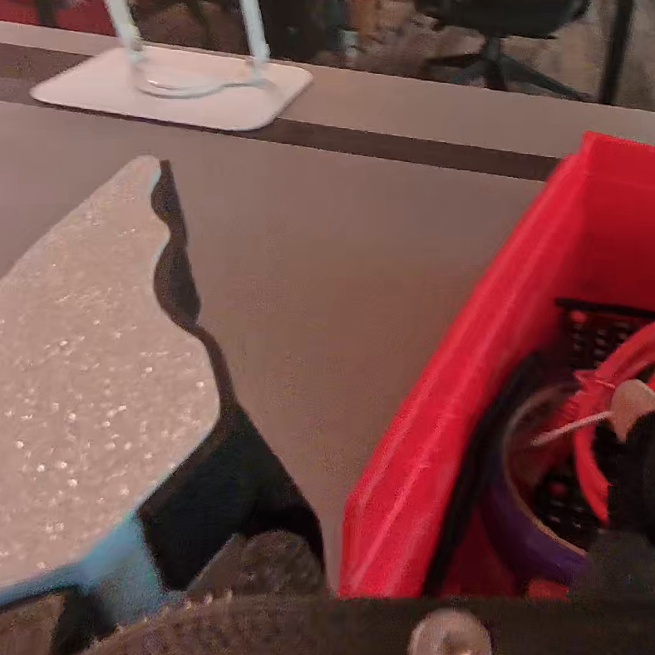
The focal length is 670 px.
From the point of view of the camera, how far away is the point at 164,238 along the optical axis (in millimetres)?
103

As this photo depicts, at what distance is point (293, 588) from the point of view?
2.53 inches

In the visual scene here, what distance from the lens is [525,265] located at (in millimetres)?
302

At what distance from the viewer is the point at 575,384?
0.972ft

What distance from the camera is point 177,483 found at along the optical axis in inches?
2.92
